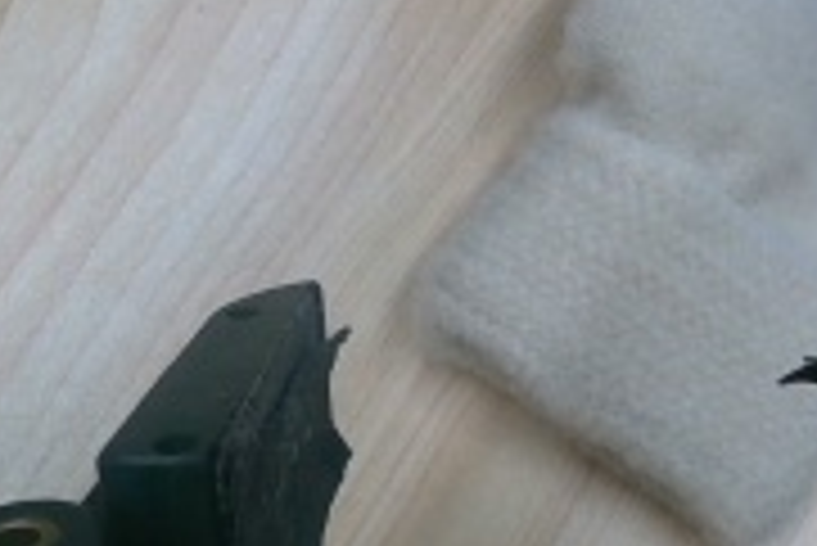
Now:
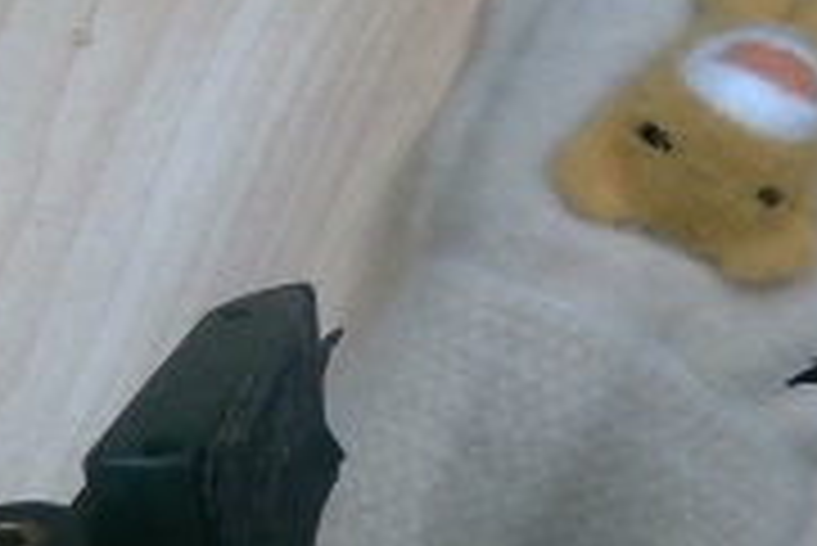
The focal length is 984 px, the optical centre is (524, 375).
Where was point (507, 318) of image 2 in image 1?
[645, 124]
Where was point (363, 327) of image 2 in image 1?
[494, 141]
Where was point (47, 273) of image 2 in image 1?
[204, 52]
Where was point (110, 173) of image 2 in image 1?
out of view
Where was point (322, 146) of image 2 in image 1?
out of view
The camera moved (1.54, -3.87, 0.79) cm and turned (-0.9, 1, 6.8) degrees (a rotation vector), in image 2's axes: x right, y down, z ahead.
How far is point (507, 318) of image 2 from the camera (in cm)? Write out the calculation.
Match in image 1: (645, 124)
Lens distortion: small
Corrected for the turn = (645, 124) rotated by (0.9, -1, -6.8) degrees = (597, 96)
Shift in y = 96 - 318 = -222 px
Pixels from centre = 96 - 375 = -279 px
Depth = (focal length * move down - pixels from centre * move ahead) / shift = (984 * (-3.87) - (-279) * 0.79) / (-222) = (-3808.08 - (-220.41)) / (-222) = -3587.67 / (-222) = 16.2 cm
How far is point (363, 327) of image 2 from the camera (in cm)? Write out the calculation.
Match in image 1: (494, 141)
Lens distortion: small
Corrected for the turn = (494, 141) rotated by (0.9, -1, -6.8) degrees = (448, 131)
Shift in y = 131 - 327 = -196 px
Pixels from centre = 131 - 375 = -244 px
Depth = (focal length * move down - pixels from centre * move ahead) / shift = (984 * (-3.87) - (-244) * 0.79) / (-196) = (-3808.08 - (-192.76)) / (-196) = -3615.32 / (-196) = 18.4 cm
